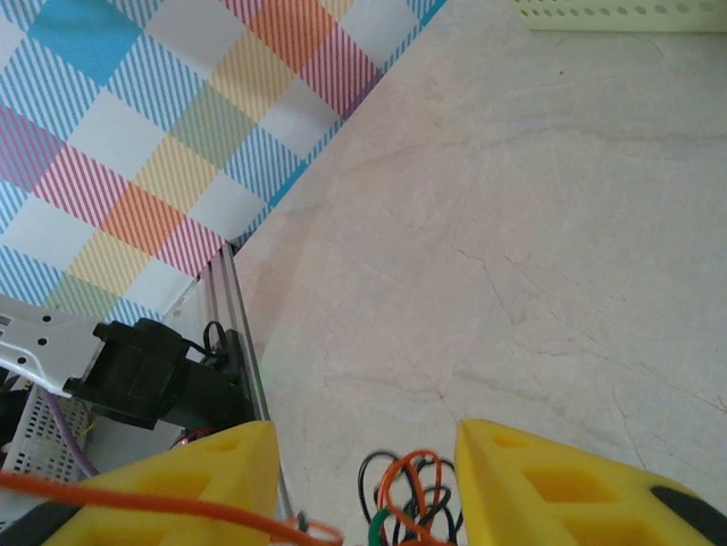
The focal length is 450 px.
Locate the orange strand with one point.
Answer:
(149, 505)

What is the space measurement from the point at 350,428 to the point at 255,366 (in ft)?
0.567

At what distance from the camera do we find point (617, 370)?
0.228 metres

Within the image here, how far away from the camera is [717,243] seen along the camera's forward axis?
0.223m

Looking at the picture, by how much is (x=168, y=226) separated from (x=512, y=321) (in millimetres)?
554

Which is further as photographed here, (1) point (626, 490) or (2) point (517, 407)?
(2) point (517, 407)

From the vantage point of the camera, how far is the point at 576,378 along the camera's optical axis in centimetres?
24.0

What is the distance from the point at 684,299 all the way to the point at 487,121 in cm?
23.6

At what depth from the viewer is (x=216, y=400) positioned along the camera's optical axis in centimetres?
42.7

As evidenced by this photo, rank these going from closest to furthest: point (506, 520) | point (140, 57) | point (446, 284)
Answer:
point (506, 520) < point (446, 284) < point (140, 57)

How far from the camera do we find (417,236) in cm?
39.0

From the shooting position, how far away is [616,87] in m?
0.315

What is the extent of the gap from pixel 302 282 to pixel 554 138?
0.922 feet

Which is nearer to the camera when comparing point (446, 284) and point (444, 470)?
point (444, 470)

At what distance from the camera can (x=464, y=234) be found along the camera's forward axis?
35.1 centimetres

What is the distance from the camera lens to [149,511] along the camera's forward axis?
2.41 inches

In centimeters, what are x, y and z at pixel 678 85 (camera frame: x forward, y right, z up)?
(28.1, 20.4, 12.0)

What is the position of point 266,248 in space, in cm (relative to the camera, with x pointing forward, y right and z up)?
(59.6, -12.2, 3.5)
